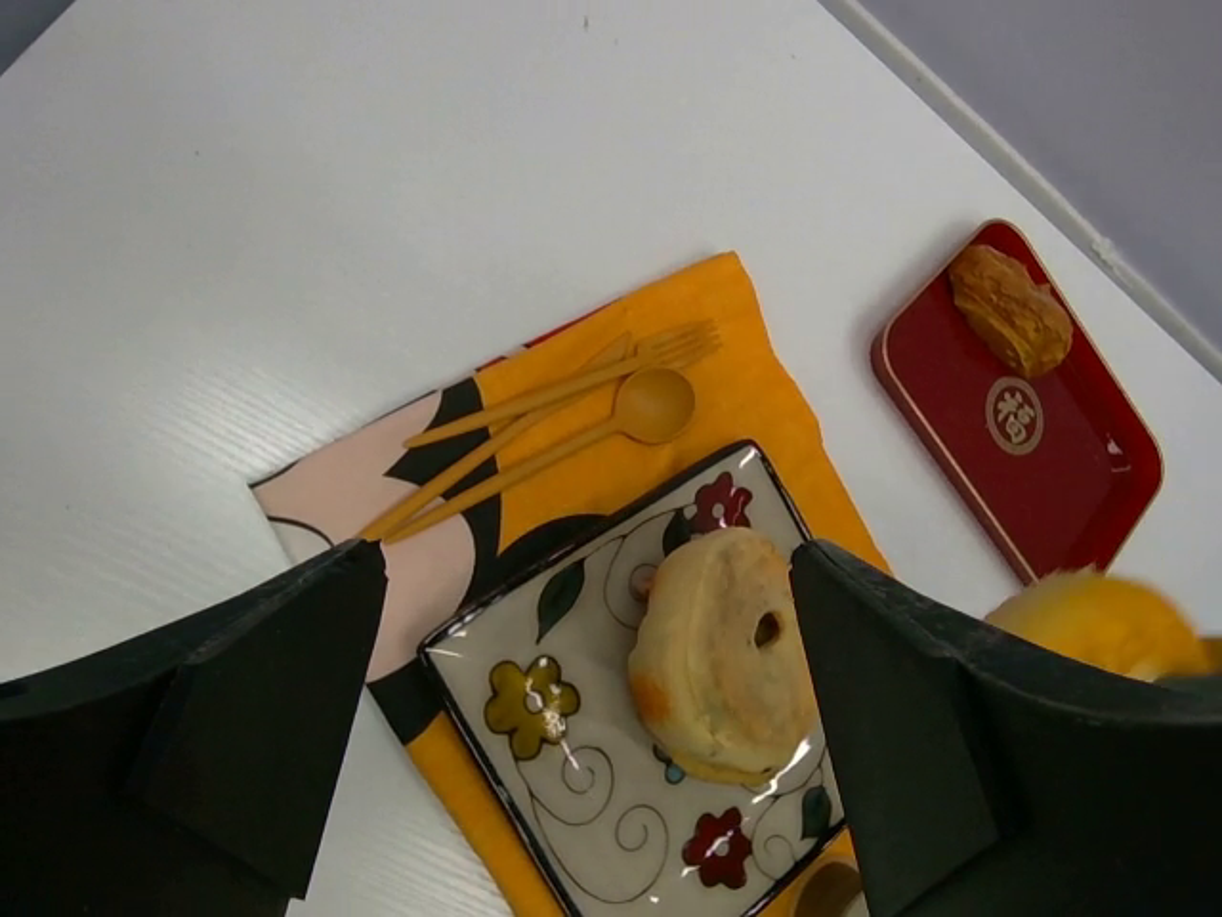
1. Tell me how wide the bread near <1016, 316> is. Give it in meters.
0.047 meters
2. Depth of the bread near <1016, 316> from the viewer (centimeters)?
48.9 centimeters
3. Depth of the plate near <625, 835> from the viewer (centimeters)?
36.5 centimeters
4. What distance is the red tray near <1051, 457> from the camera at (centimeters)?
52.4 centimeters
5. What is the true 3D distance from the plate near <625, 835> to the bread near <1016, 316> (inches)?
15.8 inches
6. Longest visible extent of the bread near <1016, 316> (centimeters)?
10.0 centimeters
